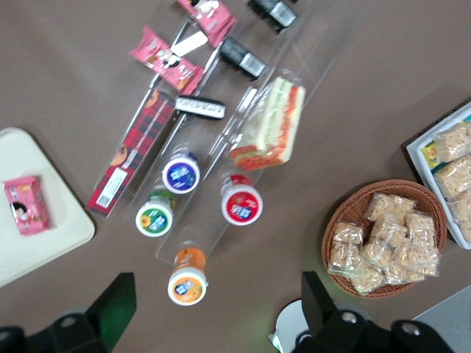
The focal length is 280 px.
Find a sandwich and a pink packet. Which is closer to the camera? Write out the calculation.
Sandwich: pixel (266, 143), depth ≈ 34.5 cm
Pink packet: pixel (154, 53), depth ≈ 47.5 cm
Comparison: 34.5 < 47.5
Closer: sandwich
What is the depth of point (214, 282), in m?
0.672
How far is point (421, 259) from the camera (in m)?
0.596
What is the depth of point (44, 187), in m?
0.572
